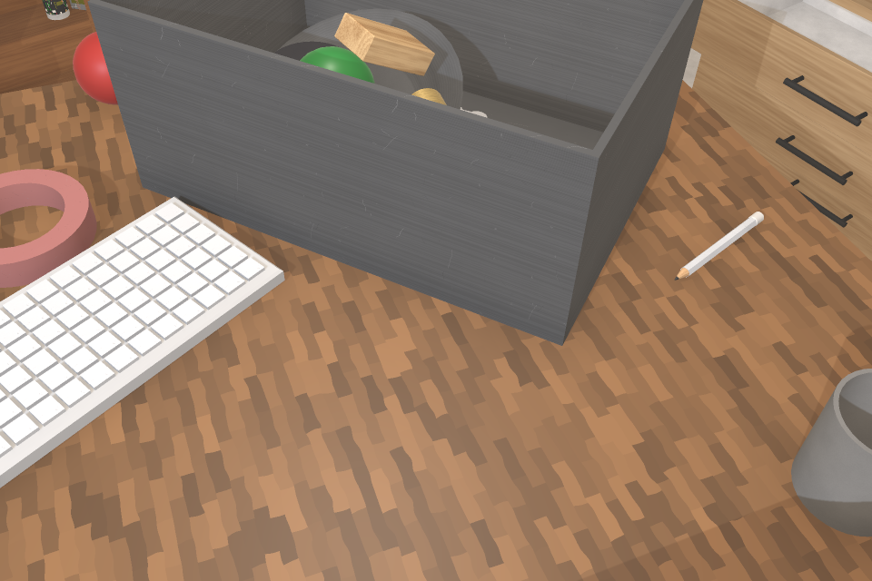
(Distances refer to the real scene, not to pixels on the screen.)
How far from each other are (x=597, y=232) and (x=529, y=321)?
8.2cm

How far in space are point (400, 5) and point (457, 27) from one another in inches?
2.35

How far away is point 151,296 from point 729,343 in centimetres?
42.1

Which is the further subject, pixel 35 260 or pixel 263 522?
pixel 35 260

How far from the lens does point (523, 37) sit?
0.77 m

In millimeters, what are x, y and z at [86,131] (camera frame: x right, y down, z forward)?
(-318, -145, 787)

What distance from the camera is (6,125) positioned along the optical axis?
0.79 metres

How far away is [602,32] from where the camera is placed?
0.73 metres

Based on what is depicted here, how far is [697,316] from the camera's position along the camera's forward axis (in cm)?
64.5

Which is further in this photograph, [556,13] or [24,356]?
[556,13]

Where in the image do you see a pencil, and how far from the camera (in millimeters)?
(720,245), 685 millimeters

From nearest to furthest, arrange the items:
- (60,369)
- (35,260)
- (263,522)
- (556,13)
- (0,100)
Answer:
(263,522) < (60,369) < (35,260) < (556,13) < (0,100)

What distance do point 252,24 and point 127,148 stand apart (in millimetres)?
160

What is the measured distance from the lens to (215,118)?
0.63m

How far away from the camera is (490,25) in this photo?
77.5cm

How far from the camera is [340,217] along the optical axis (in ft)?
2.10

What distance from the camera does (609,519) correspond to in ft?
1.73

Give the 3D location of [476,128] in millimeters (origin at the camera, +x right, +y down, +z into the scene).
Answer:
(25, -99, 526)
